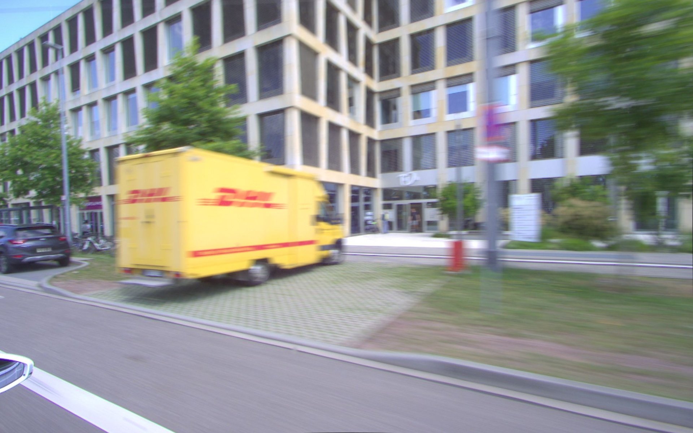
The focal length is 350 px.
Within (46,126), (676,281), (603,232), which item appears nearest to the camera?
(676,281)

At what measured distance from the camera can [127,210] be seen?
7223mm

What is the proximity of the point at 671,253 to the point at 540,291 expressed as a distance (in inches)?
321

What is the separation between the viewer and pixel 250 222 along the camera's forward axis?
794 centimetres

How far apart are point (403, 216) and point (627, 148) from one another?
86.3 feet

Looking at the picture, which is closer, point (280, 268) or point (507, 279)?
point (507, 279)

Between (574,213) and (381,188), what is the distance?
652 inches

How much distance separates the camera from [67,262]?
41.1ft

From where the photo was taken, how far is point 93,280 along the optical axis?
9007 mm

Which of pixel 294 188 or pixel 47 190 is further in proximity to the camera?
pixel 47 190

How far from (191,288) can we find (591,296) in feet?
26.1

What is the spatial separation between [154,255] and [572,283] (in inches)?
328

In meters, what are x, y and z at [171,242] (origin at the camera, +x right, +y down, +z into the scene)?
(-3.25, 0.34, 6.58)

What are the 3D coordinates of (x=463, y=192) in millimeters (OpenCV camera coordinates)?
(7704, -1949, 23374)

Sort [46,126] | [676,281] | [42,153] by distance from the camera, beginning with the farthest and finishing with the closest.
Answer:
[46,126], [42,153], [676,281]

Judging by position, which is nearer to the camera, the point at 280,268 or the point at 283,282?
the point at 283,282

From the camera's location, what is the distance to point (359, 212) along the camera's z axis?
26.7 m

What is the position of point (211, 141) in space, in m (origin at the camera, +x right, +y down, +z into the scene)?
(-4.91, -2.83, 12.87)

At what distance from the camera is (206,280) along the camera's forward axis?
8.82m

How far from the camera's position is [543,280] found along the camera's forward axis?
25.6ft

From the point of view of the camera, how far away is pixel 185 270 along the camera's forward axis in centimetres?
644

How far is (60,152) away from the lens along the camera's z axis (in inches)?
724

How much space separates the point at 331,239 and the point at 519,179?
17.4 meters
